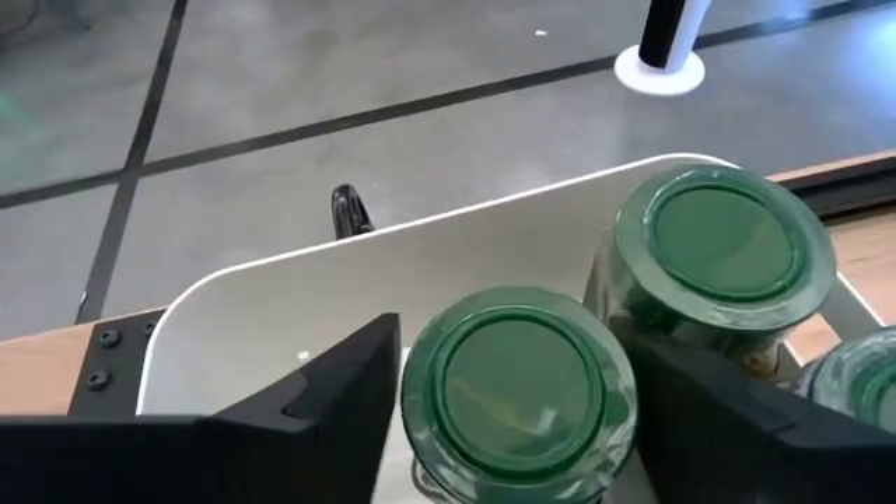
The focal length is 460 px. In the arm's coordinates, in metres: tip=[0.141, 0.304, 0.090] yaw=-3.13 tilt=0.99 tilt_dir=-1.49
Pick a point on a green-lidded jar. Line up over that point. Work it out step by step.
Green-lidded jar: at (518, 381)
Where the gripper would land: (493, 335)
Gap right in the picture ≈ 0.005 m
Gap up in the picture ≈ -0.021 m
Picture right, in the arm's axes = (cos(yaw), sin(yaw)) = (cos(-3.13), sin(-3.13)) = (-1.000, -0.012)
Picture up, in the arm's axes = (-sin(yaw), cos(yaw)) = (0.012, -1.000)
Move = gap right × picture right + gap up × picture up = 0.005 × (-1.000, -0.012) + (-0.021) × (0.012, -1.000) = (-0.005, 0.021) m
Target = tip + move = (0.141, 0.304) + (-0.005, 0.021) = (0.136, 0.325) m
Length of the move = √((-0.005)² + 0.021²) = 0.022 m
Lined up before moving (within 0.02 m)? 0.022 ≥ 0.02, so no
